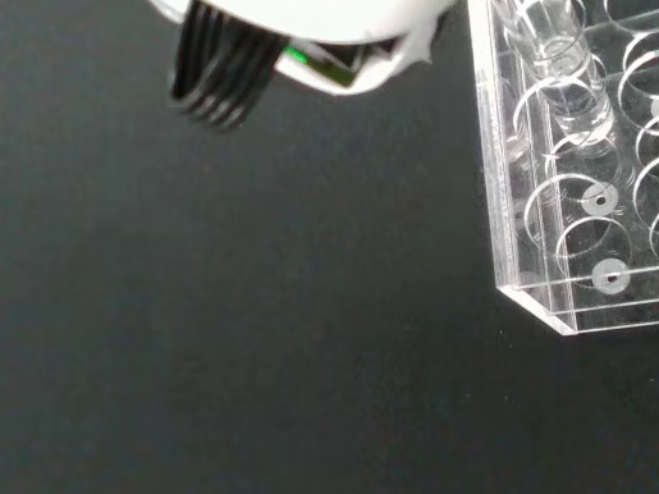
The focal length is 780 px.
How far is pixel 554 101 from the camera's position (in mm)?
254

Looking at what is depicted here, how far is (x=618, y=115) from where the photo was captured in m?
0.246

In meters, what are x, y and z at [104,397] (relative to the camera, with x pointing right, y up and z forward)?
(-0.090, -0.060, 0.317)

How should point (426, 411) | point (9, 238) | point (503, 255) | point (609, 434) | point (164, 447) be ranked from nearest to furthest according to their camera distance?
1. point (503, 255)
2. point (609, 434)
3. point (426, 411)
4. point (164, 447)
5. point (9, 238)

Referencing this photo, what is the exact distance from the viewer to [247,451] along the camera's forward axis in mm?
281

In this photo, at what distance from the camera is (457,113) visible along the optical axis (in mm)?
273

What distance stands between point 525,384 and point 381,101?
0.377 feet

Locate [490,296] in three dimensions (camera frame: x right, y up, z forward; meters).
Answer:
(0.053, -0.016, 0.253)

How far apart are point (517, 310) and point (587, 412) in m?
0.038

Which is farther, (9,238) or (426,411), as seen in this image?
(9,238)

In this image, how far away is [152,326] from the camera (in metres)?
0.314

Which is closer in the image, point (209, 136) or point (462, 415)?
point (462, 415)

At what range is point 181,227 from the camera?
0.318 metres

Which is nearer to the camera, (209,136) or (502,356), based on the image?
(502,356)

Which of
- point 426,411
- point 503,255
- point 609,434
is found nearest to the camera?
point 503,255

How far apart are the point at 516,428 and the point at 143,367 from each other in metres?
0.149

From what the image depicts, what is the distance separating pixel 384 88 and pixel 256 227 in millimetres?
71

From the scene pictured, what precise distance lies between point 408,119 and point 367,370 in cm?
9.1

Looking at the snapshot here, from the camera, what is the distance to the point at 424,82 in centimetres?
28.2

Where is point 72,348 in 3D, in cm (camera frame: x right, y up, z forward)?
(-10.7, -4.2, 33.0)

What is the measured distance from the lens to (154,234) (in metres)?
0.324

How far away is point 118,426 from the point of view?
310 mm

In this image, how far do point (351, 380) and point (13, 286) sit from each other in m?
0.172
